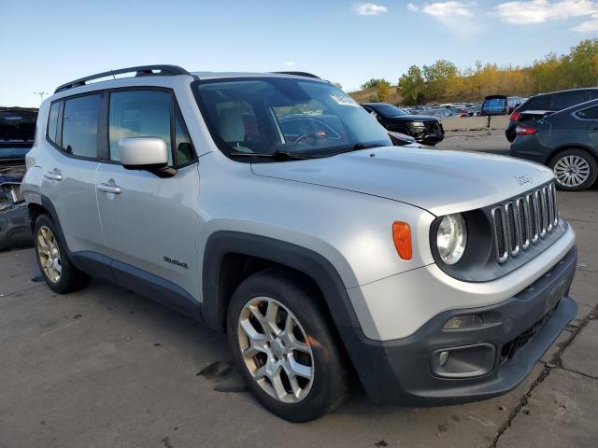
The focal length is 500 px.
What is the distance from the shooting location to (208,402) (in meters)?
2.84

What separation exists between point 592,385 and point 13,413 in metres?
3.25

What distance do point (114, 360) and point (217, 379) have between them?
80 centimetres

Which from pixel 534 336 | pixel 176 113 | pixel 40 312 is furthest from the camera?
pixel 40 312

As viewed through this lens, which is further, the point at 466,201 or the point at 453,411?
the point at 453,411

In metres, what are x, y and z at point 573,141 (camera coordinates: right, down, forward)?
(4.43, -1.34, 8.12)

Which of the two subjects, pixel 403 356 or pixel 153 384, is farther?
pixel 153 384

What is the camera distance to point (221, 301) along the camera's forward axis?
2799mm

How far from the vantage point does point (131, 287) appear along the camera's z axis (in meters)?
3.52

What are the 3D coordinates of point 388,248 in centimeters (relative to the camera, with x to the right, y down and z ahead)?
(36, 10, 205)

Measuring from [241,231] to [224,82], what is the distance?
4.03ft

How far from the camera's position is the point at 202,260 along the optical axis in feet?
9.07

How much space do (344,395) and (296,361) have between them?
288 millimetres

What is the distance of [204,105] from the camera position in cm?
298

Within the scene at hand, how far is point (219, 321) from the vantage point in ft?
9.34

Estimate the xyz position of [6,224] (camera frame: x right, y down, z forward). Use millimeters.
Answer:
(-3816, 6, 6543)

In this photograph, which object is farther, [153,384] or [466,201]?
[153,384]

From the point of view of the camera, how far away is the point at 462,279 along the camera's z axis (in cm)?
206

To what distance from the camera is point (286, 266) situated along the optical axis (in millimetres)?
2430

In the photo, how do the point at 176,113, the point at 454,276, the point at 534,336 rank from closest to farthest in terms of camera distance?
the point at 454,276 → the point at 534,336 → the point at 176,113

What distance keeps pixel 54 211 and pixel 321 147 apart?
8.26 feet

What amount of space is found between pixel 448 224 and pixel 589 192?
732 cm

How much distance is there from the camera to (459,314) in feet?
6.68
